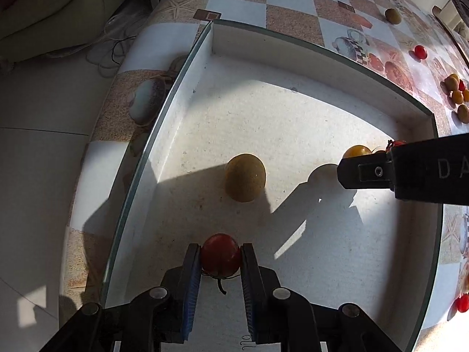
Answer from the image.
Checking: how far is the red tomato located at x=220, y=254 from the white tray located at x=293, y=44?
About 15.3cm

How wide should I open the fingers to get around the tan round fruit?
About 2.3cm

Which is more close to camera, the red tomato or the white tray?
The red tomato

